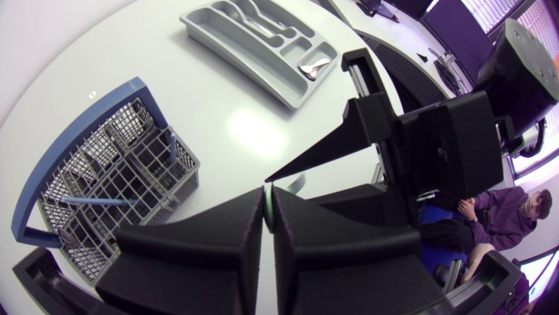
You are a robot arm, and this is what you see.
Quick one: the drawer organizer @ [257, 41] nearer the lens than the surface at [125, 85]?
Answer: no
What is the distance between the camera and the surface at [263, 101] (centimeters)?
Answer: 41.9 centimeters
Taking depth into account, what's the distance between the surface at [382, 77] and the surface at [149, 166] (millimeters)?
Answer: 729 millimeters
